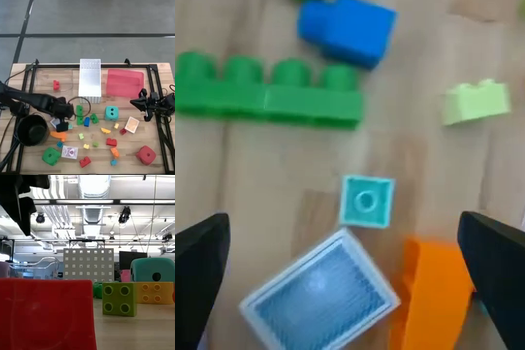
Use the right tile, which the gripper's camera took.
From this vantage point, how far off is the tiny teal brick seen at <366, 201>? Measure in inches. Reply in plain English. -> From the lens, the tiny teal brick seen at <366, 201> is about 8.7 inches away.
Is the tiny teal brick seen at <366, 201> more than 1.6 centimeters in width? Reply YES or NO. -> YES
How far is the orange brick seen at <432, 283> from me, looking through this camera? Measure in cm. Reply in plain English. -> From the viewpoint of this photo, the orange brick seen at <432, 283> is 21.1 centimeters away.
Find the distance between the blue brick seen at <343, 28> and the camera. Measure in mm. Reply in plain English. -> From the lens, the blue brick seen at <343, 28> is about 208 millimeters away.
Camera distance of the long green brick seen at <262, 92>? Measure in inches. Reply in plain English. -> The range from the camera to the long green brick seen at <262, 92> is 8.1 inches.
